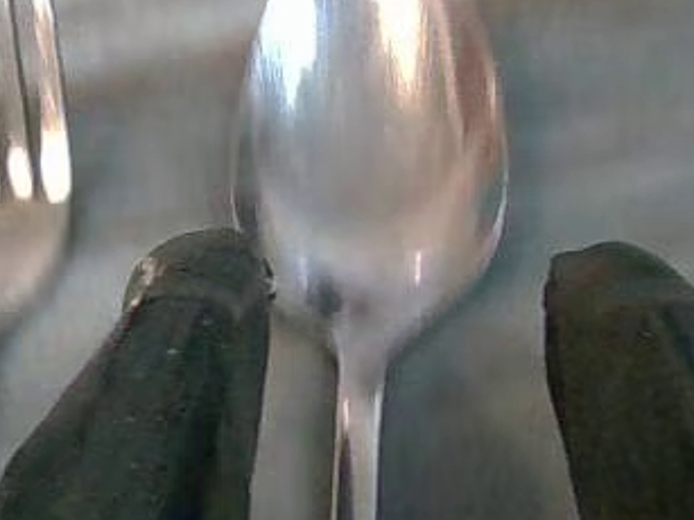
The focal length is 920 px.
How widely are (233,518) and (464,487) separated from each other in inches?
1.48

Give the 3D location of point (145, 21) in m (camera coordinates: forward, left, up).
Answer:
(0.168, 0.038, 0.045)

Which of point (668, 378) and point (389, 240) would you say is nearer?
point (668, 378)

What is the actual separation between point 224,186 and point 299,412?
0.038m

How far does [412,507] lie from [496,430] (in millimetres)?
14

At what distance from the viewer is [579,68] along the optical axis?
0.146 m

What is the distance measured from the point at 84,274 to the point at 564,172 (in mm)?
72

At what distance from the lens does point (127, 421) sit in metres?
0.067

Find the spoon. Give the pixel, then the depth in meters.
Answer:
(365, 148), 0.129 meters

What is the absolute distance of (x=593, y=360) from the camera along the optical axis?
86mm

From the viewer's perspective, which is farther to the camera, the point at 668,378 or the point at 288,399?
the point at 288,399

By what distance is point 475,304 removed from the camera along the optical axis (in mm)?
127

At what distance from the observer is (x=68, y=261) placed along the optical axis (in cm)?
13.6

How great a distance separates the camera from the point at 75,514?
0.199ft

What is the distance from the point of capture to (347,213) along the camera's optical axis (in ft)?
0.424

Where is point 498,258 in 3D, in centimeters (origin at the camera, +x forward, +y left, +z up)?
(13.2, -2.1, 0.0)

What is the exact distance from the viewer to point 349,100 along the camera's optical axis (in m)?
0.131

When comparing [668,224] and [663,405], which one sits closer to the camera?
[663,405]
